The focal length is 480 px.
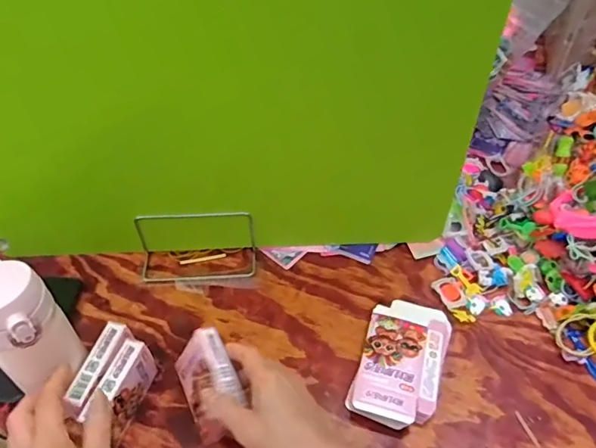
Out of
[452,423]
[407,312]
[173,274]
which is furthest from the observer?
[173,274]

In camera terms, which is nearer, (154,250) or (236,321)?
(236,321)

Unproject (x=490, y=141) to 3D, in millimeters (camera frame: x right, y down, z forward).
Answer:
(336, -143, 847)

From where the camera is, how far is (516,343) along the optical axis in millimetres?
572

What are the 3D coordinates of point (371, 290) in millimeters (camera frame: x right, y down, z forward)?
(95, 86, 622)

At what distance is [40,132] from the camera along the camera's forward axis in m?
0.60

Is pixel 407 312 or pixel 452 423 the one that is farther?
pixel 407 312

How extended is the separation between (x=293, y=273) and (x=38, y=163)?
0.35 m

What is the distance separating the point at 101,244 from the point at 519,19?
2.322ft

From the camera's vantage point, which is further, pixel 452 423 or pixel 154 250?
pixel 154 250

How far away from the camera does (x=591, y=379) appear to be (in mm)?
537

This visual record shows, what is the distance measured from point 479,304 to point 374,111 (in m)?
0.28

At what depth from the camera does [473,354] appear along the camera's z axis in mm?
562

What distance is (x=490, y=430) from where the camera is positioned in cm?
50.1

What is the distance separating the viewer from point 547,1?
0.69m

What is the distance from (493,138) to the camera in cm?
85.5

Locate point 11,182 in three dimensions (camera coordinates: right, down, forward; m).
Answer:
(-0.360, -0.052, 0.609)

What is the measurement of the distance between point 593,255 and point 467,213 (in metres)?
0.16

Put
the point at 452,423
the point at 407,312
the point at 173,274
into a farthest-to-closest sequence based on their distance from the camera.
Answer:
the point at 173,274 > the point at 407,312 > the point at 452,423

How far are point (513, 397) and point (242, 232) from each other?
1.281 ft

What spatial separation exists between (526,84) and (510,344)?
646 mm

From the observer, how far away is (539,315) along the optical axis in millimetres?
596

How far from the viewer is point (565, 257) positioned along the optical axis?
609mm
